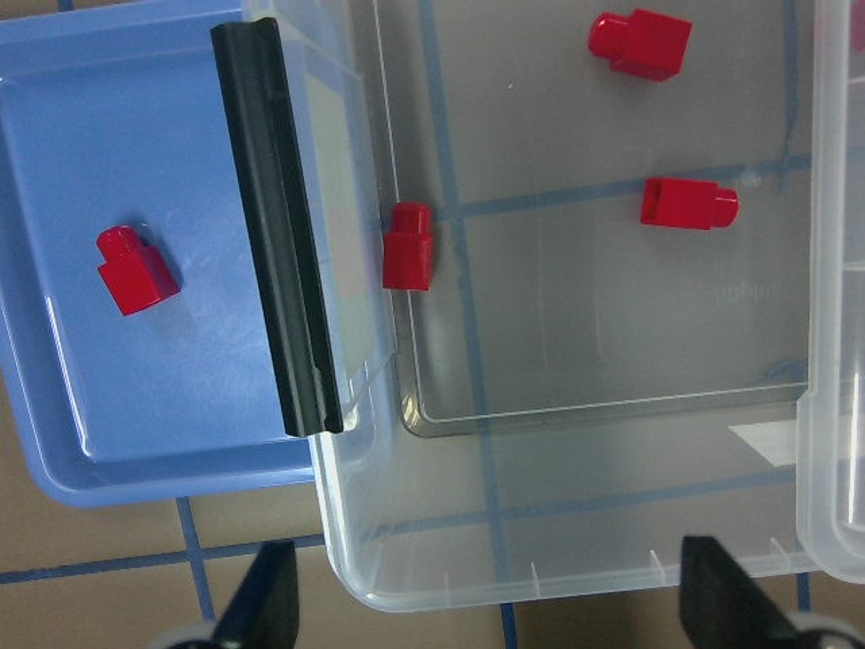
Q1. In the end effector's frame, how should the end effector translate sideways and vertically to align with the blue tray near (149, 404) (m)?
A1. left 0.227 m, then down 0.035 m

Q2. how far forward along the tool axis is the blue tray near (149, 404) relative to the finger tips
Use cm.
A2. 30.1 cm

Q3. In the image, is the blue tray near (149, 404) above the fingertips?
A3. yes

